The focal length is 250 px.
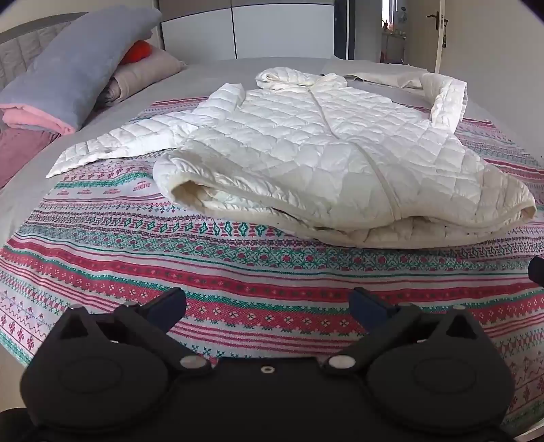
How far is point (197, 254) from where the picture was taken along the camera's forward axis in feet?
0.749

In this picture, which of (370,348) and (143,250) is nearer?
(370,348)

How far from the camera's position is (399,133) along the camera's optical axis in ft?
1.214

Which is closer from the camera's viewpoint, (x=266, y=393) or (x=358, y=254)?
(x=266, y=393)

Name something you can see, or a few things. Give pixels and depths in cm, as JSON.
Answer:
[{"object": "white coat", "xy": [320, 150], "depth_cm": 29.5}]

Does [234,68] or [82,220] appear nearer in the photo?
[82,220]

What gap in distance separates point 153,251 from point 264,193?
0.135 meters

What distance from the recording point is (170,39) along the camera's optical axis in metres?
1.737

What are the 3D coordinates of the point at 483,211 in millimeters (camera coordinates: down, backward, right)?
(-21, -201, 239)

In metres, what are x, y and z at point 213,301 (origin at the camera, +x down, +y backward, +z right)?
(0.057, -0.195, -0.043)

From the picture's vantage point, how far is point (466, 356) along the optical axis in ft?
0.153

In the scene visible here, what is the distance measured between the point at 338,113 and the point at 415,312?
0.437 meters

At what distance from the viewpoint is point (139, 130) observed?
1.425ft

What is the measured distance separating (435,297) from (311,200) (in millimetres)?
140

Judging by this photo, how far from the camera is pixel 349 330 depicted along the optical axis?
6.65 inches

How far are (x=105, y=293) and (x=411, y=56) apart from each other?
9.602 feet

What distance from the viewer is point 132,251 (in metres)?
0.237

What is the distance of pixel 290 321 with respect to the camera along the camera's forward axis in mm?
179
